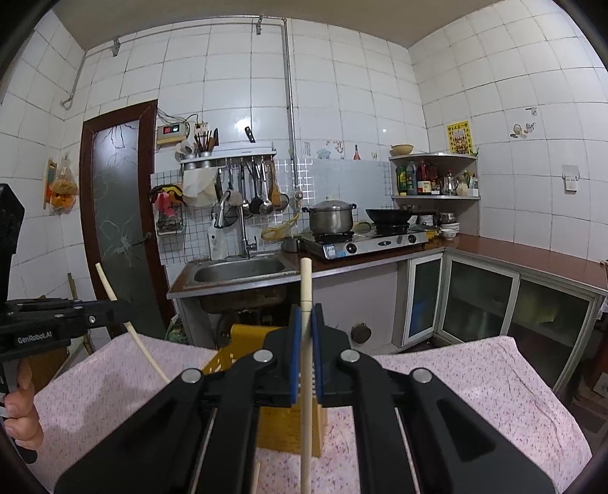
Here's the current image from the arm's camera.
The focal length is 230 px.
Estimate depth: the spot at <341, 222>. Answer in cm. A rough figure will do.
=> The spot at <341, 222> sits about 121 cm away.
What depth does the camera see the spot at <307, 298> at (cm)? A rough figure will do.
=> The camera is 13 cm from the spot at <307, 298>.
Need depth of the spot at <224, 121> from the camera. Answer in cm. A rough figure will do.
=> It's roughly 128 cm from the lens.
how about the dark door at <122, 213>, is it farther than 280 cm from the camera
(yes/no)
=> No
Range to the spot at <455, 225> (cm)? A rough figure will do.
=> 158 cm, roughly.
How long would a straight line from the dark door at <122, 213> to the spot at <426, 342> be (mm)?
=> I get 2274 mm.
